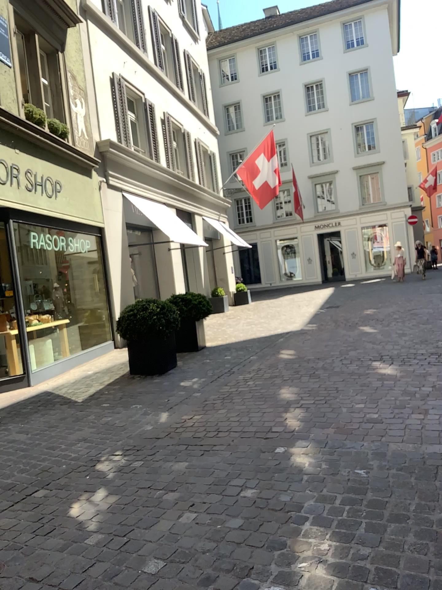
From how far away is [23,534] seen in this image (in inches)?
105

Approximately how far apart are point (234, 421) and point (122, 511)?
155 centimetres

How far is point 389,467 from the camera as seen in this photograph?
2.88m

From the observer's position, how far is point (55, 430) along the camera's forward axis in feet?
14.5

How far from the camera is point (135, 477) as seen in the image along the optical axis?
323cm

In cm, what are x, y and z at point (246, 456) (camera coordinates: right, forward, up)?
(16, 333, -110)

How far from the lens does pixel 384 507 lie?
2.45 metres

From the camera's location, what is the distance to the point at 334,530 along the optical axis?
2285 millimetres

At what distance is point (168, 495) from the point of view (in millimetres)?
2877

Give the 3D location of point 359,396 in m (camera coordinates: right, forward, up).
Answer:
(1.22, 4.39, -0.92)

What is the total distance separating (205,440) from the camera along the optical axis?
377 centimetres

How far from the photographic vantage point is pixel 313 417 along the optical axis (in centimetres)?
398

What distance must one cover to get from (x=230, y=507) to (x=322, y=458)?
776mm

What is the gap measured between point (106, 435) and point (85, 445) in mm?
225

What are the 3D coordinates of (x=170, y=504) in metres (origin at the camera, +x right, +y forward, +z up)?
(-0.29, 2.75, -1.18)
